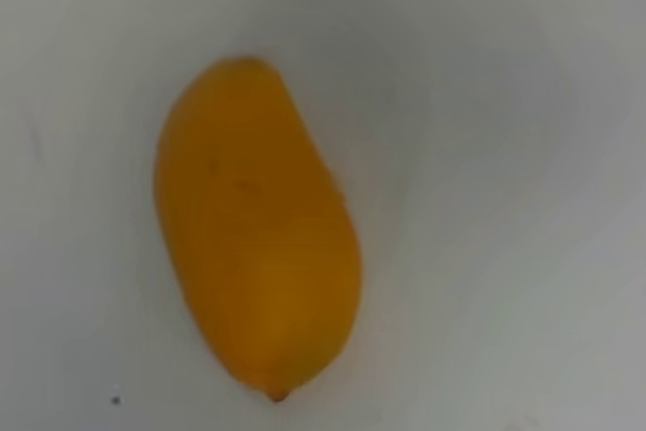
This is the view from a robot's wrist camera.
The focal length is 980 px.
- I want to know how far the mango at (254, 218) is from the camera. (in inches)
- Approx. 12.6 in.
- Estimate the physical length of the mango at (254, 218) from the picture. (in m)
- Approx. 0.112 m.
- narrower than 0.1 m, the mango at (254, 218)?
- Yes.
